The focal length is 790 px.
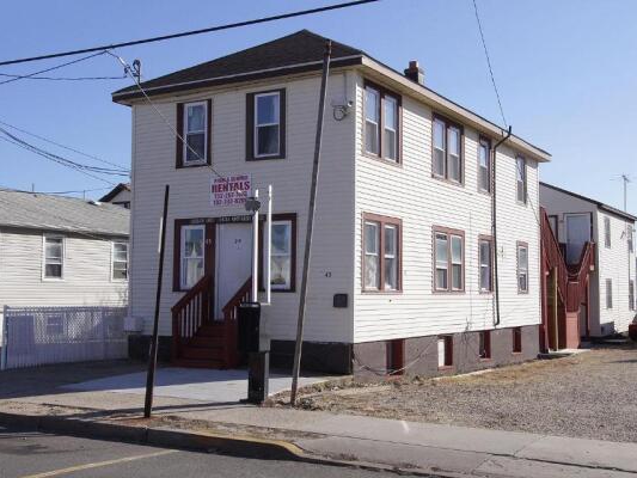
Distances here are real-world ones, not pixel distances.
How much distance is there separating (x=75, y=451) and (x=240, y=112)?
9786 mm

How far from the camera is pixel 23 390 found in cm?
1403

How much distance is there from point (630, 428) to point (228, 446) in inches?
221

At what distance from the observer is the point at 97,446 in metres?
9.95

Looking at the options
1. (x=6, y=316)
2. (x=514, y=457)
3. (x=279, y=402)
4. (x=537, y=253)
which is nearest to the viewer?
(x=514, y=457)

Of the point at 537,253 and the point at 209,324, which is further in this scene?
the point at 537,253

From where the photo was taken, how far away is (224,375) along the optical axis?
15.6m

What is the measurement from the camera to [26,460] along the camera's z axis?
886 centimetres

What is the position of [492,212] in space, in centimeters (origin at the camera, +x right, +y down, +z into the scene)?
(517, -80, 2323)

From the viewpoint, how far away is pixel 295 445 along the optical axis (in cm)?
943

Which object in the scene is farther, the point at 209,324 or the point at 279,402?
the point at 209,324

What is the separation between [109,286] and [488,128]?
1618cm

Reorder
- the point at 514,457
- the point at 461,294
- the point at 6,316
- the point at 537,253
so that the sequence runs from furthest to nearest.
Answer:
1. the point at 537,253
2. the point at 461,294
3. the point at 6,316
4. the point at 514,457

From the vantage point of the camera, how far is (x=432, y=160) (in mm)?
19737

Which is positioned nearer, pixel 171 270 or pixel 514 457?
pixel 514 457

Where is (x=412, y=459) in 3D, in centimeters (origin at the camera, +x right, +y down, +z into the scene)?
(106, 247, 882)

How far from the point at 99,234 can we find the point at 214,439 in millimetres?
21306

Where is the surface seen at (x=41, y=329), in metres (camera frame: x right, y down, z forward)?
(-6.21, 2.02, 17.86)

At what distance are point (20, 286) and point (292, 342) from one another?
14.5 meters

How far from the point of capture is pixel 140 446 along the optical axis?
32.9ft

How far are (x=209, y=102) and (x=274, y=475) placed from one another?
37.8 feet

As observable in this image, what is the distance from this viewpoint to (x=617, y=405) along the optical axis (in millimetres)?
13408

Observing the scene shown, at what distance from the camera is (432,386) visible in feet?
53.6
